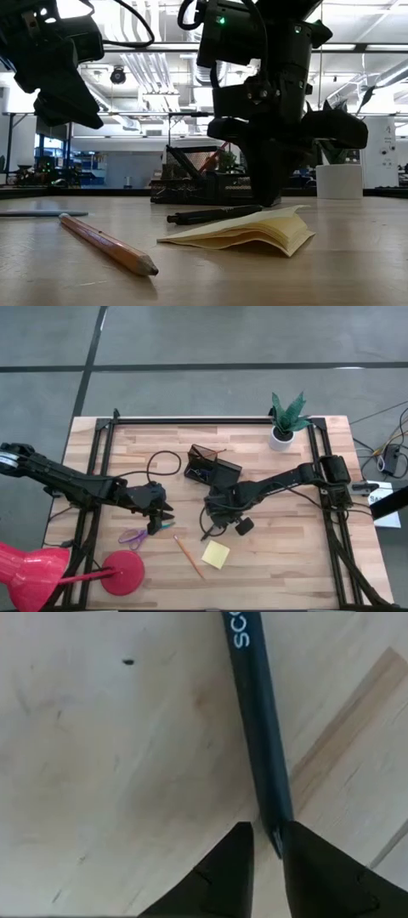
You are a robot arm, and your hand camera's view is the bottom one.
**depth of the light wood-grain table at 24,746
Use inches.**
Roughly 4.2 in.

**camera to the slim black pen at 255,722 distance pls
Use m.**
0.103 m or so.

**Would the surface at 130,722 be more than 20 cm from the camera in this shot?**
no

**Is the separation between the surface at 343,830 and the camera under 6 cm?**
no

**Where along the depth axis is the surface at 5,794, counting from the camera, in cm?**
Looks like 10.9 cm.

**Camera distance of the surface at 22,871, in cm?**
I'd estimate 11.4 cm.

